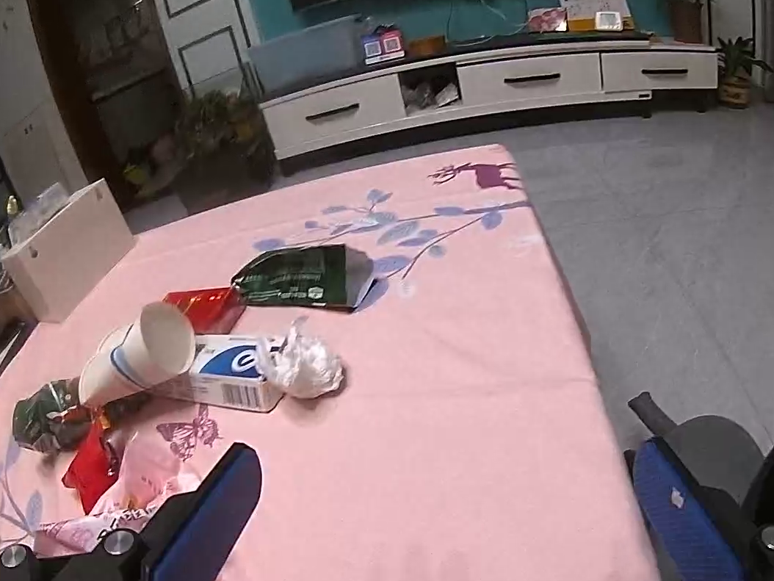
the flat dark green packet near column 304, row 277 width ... 4.7 cm
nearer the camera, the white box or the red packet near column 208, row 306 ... The red packet
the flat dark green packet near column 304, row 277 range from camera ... 33.2 cm
